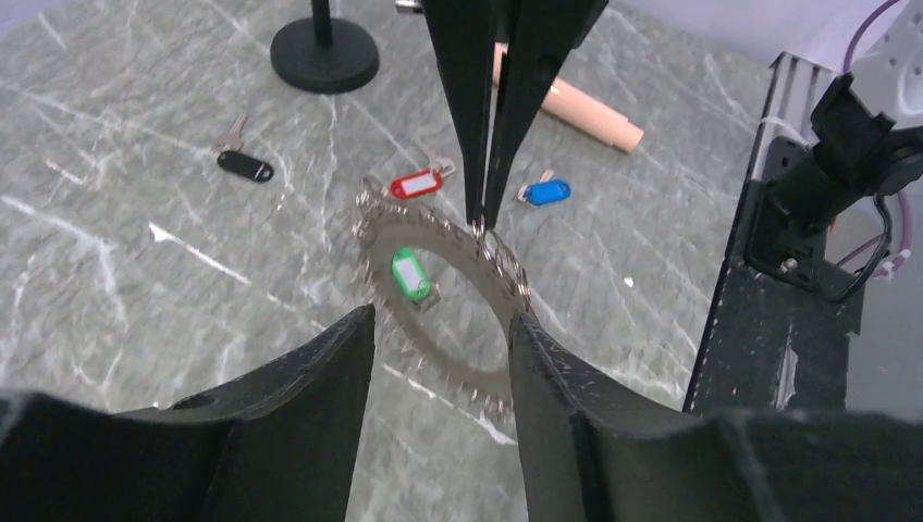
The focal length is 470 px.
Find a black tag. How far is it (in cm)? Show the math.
Position in the image: (235, 162)
Endpoints: (219, 156), (272, 176)
Apparent size = √((272 - 219)² + (176 - 156)²) = 57 px
True size ≈ 4.9 cm
Depth = focal length × true size / apparent size = 470 × 4.9 / 57 = 40.4 cm
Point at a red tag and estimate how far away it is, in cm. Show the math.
Position in the image: (418, 184)
Endpoints: (392, 192), (441, 176)
Apparent size = √((441 - 392)² + (192 - 176)²) = 52 px
True size ≈ 4.7 cm
Depth = focal length × true size / apparent size = 470 × 4.7 / 52 = 42.5 cm
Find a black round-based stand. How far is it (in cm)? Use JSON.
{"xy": [321, 49], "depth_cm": 48.0}
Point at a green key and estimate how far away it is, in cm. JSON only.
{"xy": [411, 277], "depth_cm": 37.5}
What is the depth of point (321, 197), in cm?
40.7
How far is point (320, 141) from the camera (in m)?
0.44
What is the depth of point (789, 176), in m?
0.45
